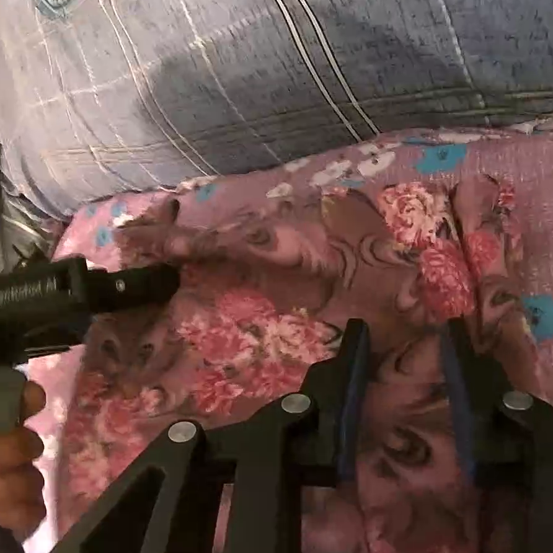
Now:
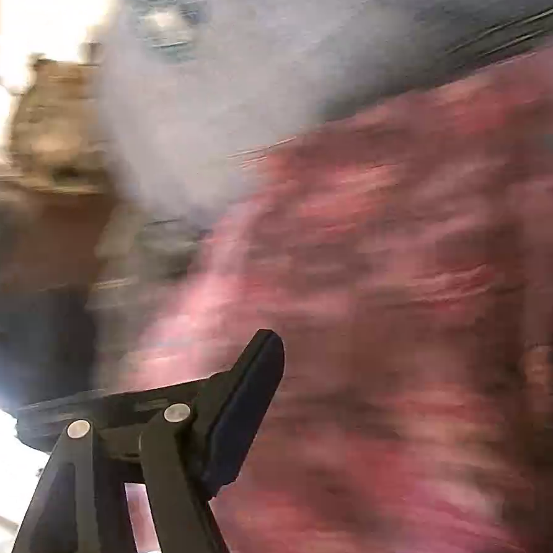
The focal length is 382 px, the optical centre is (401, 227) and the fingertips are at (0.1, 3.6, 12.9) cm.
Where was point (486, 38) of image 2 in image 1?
[429, 99]
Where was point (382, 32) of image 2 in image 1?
[299, 51]
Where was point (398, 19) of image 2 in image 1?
[326, 40]
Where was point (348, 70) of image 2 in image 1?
[241, 89]
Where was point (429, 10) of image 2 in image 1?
[369, 41]
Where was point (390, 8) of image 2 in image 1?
[319, 23]
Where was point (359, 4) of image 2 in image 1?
[281, 4]
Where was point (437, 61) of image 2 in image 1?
[355, 110]
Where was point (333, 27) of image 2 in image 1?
[237, 25]
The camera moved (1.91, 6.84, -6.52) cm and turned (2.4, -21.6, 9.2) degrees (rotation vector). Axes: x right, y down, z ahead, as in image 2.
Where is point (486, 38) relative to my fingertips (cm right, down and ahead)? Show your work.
Same point in image 1: (429, 99)
Lens distortion: too large to triangulate
Estimated depth ≈ 24.4 cm
Right of the camera ≈ 6.1 cm
Down from the camera ≈ -13.6 cm
From the fingertips = (right, down, depth) − fingertips = (6.1, -13.6, 24.4) − (0.1, 3.6, 12.9) = (6.0, -17.2, 11.5) cm
Between the fingers? no
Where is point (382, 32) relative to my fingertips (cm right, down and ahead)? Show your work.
Same point in image 1: (299, 51)
Lens distortion: too large to triangulate
Estimated depth ≈ 27.7 cm
Right of the camera ≈ -1.5 cm
Down from the camera ≈ -15.6 cm
From the fingertips = (right, down, depth) − fingertips = (-1.5, -15.6, 27.7) − (0.1, 3.6, 12.9) = (-1.6, -19.2, 14.8) cm
Between the fingers? no
